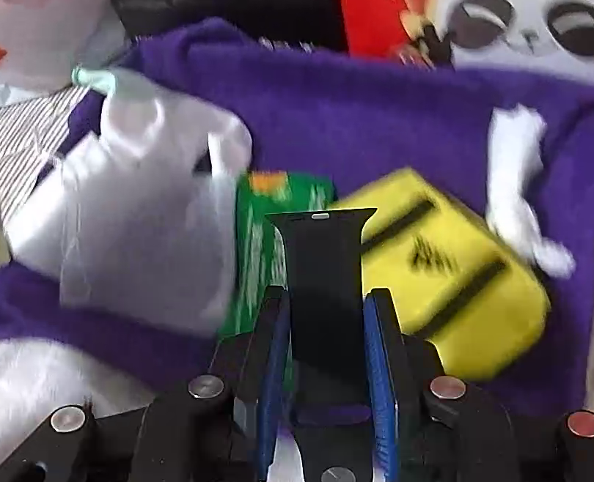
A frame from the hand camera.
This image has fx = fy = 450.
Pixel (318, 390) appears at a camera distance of 12.0cm.
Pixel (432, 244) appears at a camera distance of 20.1cm.
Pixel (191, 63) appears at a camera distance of 30.1cm.
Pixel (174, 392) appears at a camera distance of 7.9cm.
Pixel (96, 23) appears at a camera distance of 34.1cm.
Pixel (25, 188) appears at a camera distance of 32.8cm.
